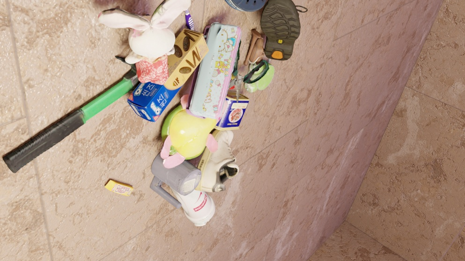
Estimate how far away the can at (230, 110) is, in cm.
118.5
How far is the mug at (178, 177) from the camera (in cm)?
109.8
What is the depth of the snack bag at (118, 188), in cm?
102.4
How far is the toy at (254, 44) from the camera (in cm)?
115.1
